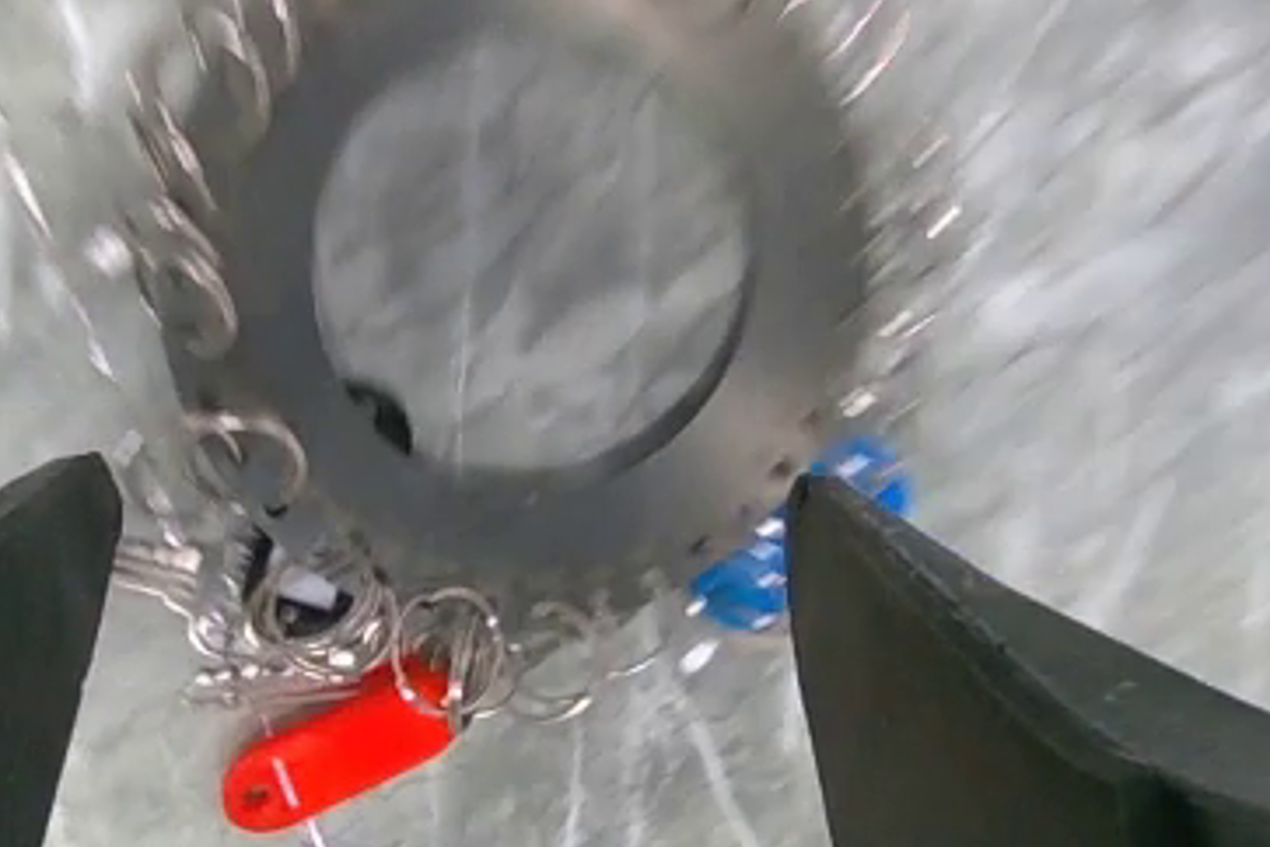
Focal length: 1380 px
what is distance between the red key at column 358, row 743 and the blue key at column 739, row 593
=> 82 mm
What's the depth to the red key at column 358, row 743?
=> 257 mm
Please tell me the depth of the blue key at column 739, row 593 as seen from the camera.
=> 279 mm
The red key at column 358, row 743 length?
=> 46 mm
